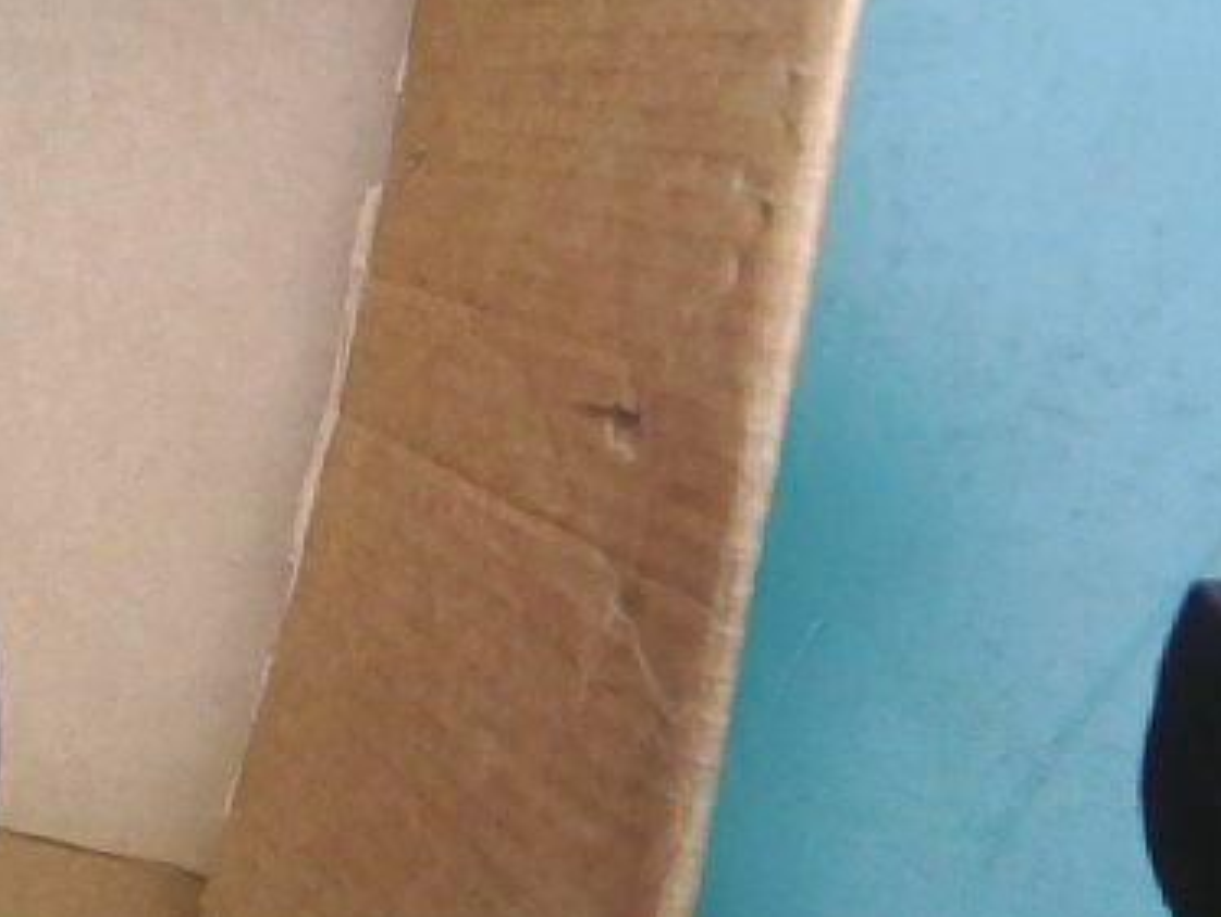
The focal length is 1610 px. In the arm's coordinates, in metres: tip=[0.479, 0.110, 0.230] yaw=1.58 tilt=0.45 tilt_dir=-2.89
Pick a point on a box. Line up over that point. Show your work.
Box: pixel (187, 50)
Where the gripper would land: (615, 603)
Offset right in the image ≈ -0.080 m
Offset up in the image ≈ 0.076 m
Image right, in the arm's axes = (cos(yaw), sin(yaw)) = (cos(1.58), sin(1.58)) = (-0.009, 1.000)
Image up, in the arm's axes = (-sin(yaw), cos(yaw)) = (-1.000, -0.009)
Move = offset right × image right + offset up × image up = -0.080 × (-0.009, 1.000) + 0.076 × (-1.000, -0.009) = (-0.075, -0.081) m
Target = tip + move = (0.479, 0.110) + (-0.075, -0.081) = (0.404, 0.029) m
Distance to move = √((-0.075)² + (-0.081)²) = 0.110 m
Lined up already (within 0.02 m)? 0.110 ≥ 0.02, so no
